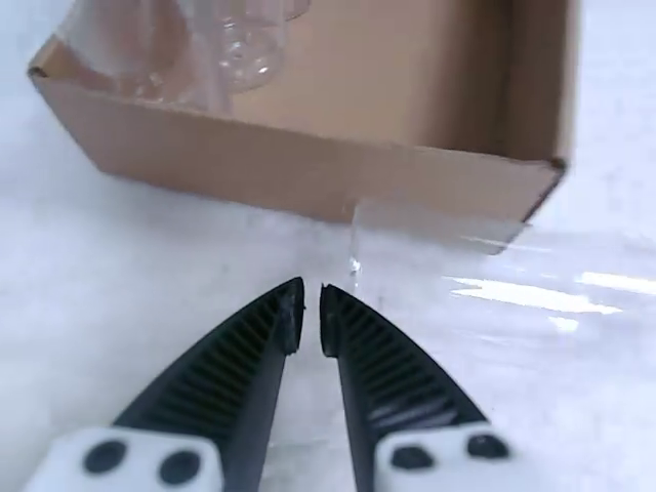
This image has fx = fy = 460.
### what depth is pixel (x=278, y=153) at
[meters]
0.159 m.

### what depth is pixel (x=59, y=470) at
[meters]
0.069 m.

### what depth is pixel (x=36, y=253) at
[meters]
0.187 m.

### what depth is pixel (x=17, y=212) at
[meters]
0.196 m.

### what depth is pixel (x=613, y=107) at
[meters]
0.242 m.

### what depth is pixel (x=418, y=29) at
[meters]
0.254 m.

